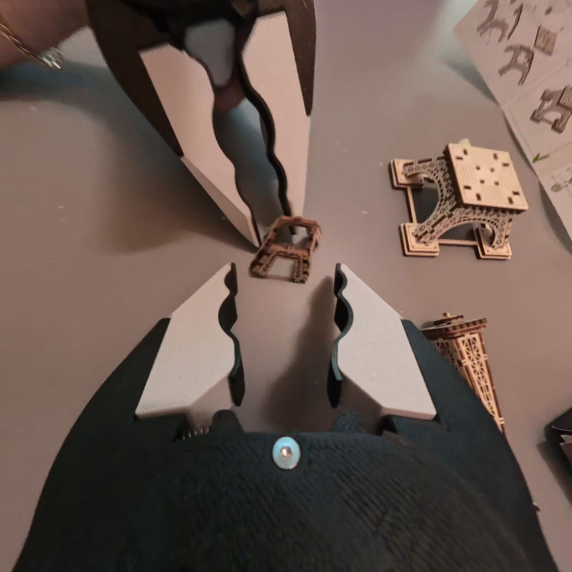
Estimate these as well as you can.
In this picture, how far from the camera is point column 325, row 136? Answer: approximately 0.201 meters
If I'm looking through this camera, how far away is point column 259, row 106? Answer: approximately 0.127 meters
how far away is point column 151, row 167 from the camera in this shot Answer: approximately 0.172 meters
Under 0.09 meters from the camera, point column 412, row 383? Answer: yes
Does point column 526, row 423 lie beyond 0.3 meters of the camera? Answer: no
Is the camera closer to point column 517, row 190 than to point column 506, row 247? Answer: yes
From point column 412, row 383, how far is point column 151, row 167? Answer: approximately 0.203 meters
